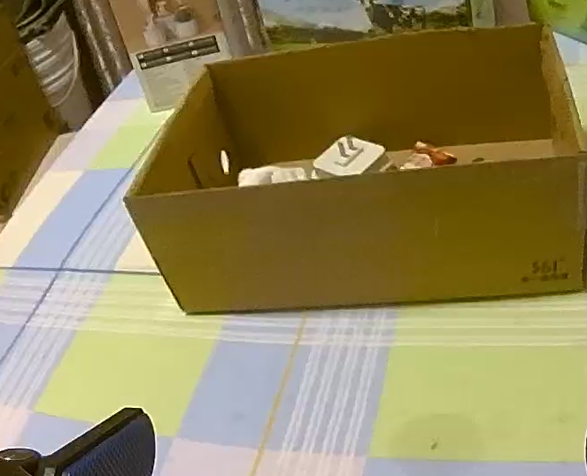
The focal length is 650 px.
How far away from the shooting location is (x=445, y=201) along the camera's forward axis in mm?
437

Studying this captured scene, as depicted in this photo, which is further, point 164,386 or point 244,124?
point 244,124

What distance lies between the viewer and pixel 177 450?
463 millimetres

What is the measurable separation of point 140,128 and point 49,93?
1.011 meters

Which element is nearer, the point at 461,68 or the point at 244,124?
the point at 461,68

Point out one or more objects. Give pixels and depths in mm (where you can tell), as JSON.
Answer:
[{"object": "checked table", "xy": [462, 406], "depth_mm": 431}, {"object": "open cardboard box", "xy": [374, 247], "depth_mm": 478}, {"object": "white plug adapter", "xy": [347, 156], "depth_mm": 630}, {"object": "small red-orange packet", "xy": [432, 152]}]

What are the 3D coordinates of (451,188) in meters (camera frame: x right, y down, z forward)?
(0.104, -0.033, 0.430)

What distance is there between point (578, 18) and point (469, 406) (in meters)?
0.548

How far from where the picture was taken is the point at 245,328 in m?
0.543

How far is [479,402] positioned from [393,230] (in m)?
0.133

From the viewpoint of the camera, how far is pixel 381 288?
50.6 cm

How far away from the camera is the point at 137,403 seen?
0.509m

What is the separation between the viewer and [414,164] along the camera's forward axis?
2.031 ft

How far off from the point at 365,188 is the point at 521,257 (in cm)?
12.6

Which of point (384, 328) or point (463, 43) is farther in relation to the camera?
point (463, 43)

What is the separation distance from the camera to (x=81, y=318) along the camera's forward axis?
60.5cm

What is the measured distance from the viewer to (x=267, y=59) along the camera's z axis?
626 mm

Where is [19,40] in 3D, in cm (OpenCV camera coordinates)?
(-71.4, -50.5, 155.7)
